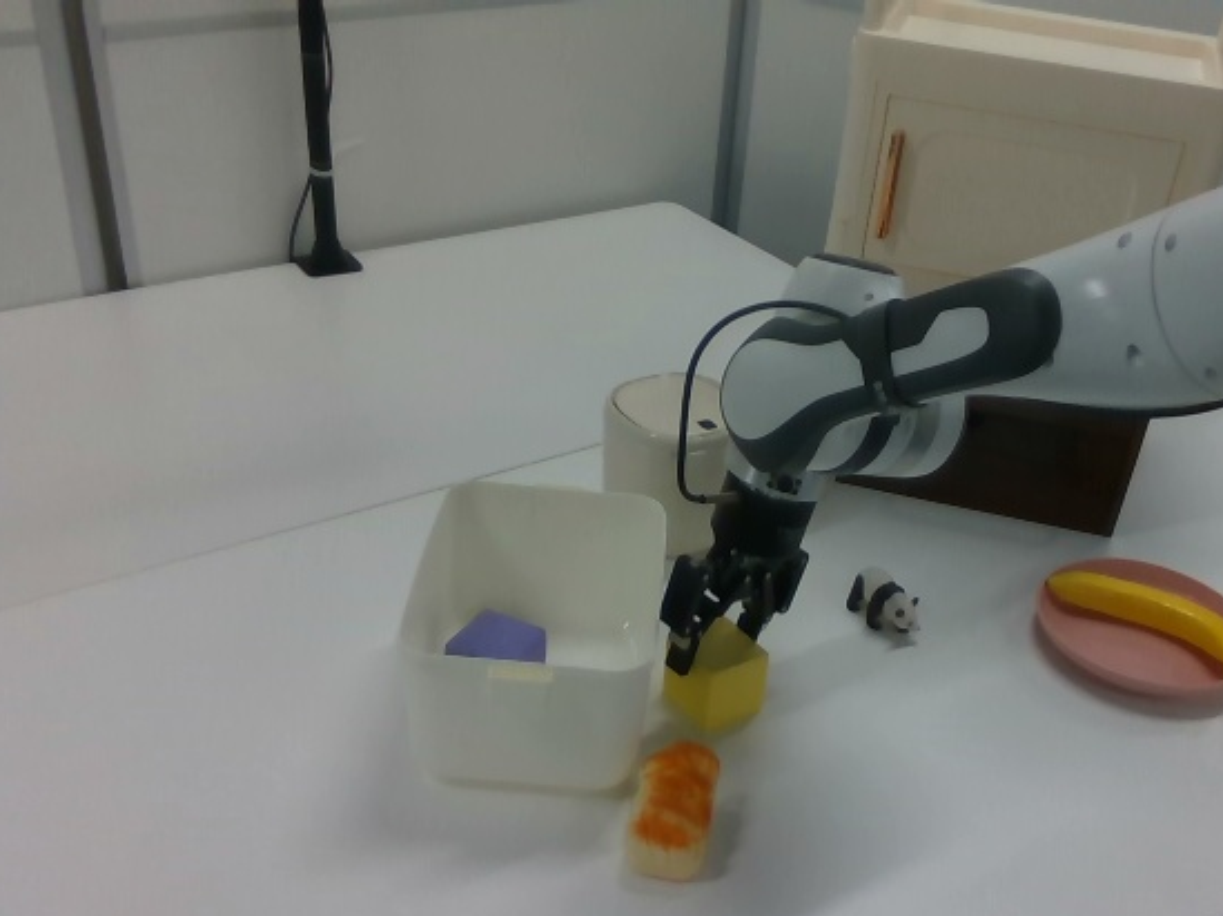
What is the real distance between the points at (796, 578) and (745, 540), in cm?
10.6
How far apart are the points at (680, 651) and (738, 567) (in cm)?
8.2
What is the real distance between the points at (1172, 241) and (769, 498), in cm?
41.0
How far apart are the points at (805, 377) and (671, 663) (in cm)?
31.9
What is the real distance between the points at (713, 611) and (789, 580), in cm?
9.7
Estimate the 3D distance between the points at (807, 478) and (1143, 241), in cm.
34.8
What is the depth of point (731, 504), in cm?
103.9
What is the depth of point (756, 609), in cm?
113.5
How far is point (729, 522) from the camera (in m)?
1.041
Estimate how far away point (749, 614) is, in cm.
114.0
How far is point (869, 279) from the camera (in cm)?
95.2
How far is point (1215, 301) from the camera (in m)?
0.686
